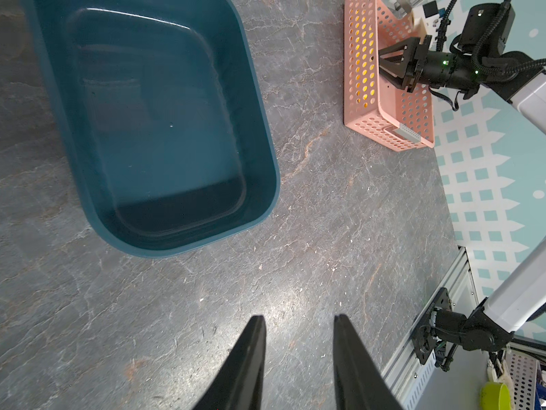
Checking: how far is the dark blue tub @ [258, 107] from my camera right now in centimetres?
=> 25.2
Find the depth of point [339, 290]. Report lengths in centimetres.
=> 37.7
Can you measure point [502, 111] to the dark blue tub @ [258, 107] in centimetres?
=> 68.5
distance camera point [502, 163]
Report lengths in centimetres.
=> 55.1
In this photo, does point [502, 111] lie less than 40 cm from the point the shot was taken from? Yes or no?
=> No.
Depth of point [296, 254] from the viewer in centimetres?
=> 33.9
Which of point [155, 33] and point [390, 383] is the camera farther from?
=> point [390, 383]
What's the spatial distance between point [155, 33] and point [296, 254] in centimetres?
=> 30.2
